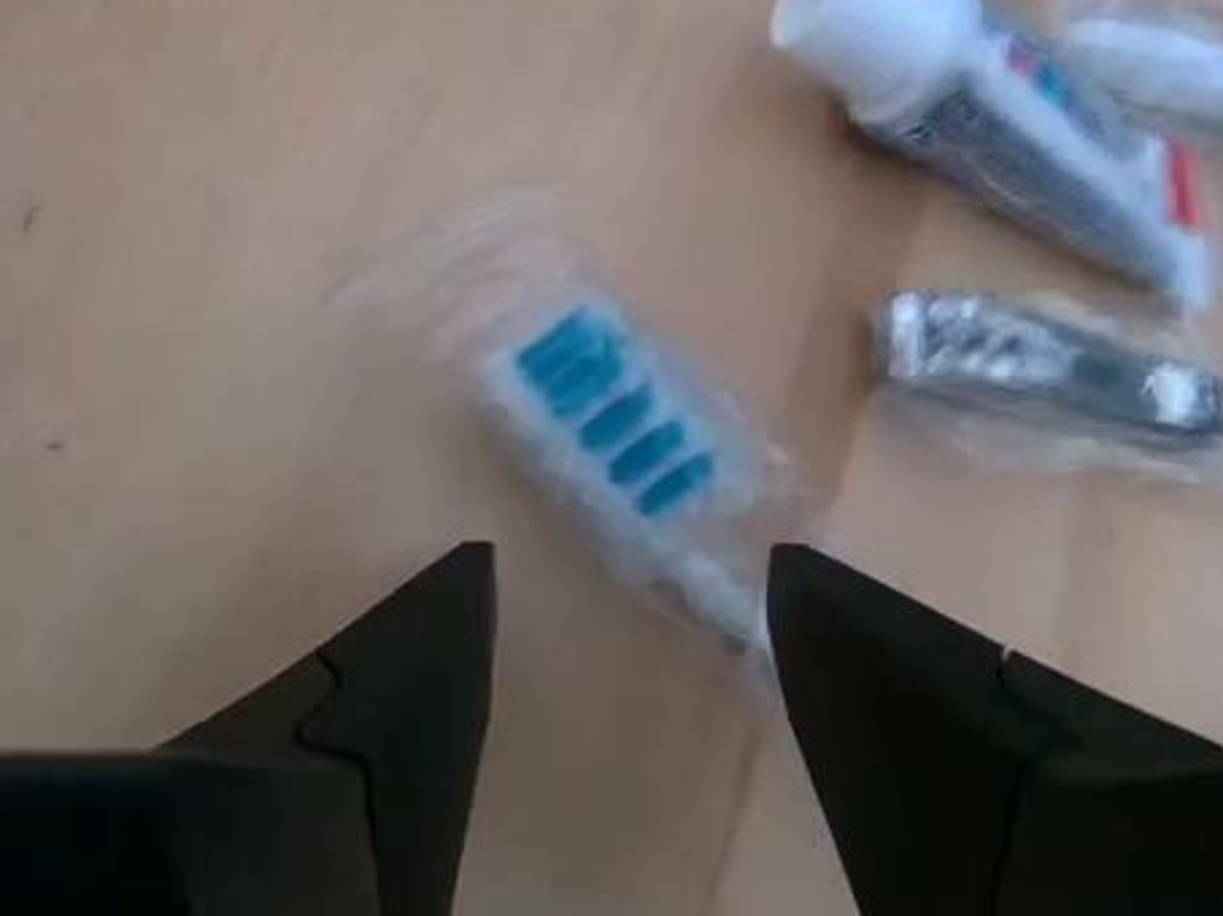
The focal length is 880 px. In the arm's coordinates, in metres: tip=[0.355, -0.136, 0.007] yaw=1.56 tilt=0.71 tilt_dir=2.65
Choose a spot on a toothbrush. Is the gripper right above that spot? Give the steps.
Toothbrush: pixel (1178, 74)
Going straight down, the gripper lands at: (607, 597)
Gap right in the image: about 0.117 m
Gap up in the image: about 0.103 m
Image right, in the arm's axes = (cos(yaw), sin(yaw)) = (cos(1.56), sin(1.56)) = (0.011, 1.000)
Image up, in the arm's axes = (-sin(yaw), cos(yaw)) = (-1.000, 0.011)
Move = gap right * image right + gap up * image up = 0.117 * (0.011, 1.000) + 0.103 * (-1.000, 0.011) = (-0.102, 0.118) m
Goal = tip + move = (0.355, -0.136) + (-0.102, 0.118) = (0.253, -0.018) m
Length of the move = sqrt((-0.102)^2 + 0.118^2) = 0.156 m
Lined up (within 0.02 m)? 0.156 >= 0.02, so no
